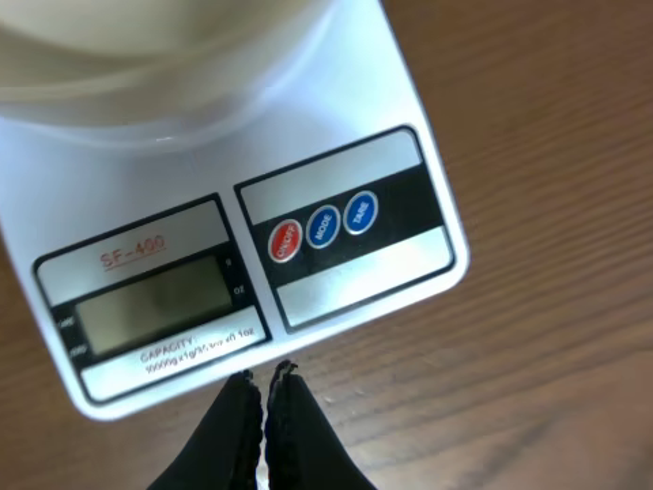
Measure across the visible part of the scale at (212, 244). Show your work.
Physical span ~ 15.0 cm
Opposite edges: (17, 272), (431, 132)
Span in pixels = sqrt((431 - 17)**2 + (272 - 132)**2) = 437 px
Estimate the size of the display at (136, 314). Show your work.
Physical span ~ 5.0 cm
Opposite edges: (86, 333), (224, 282)
Span in pixels = sqrt((224 - 86)**2 + (333 - 282)**2) = 147 px
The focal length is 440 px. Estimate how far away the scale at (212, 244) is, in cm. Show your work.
Depth = focal length * physical span / span in pixels = 440 * 15.0 / 437 = 15.1 cm
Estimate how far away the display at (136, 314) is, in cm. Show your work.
Depth = focal length * physical span / span in pixels = 440 * 5.0 / 147 = 15.0 cm
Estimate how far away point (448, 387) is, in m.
0.173
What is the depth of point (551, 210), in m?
0.179
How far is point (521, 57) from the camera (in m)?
0.182
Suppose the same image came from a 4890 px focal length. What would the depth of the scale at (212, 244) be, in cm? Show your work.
Depth = focal length * physical span / span in pixels = 4890 * 15.0 / 437 = 167.8 cm
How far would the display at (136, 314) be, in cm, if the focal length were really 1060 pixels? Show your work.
Depth = focal length * physical span / span in pixels = 1060 * 5.0 / 147 = 36.1 cm
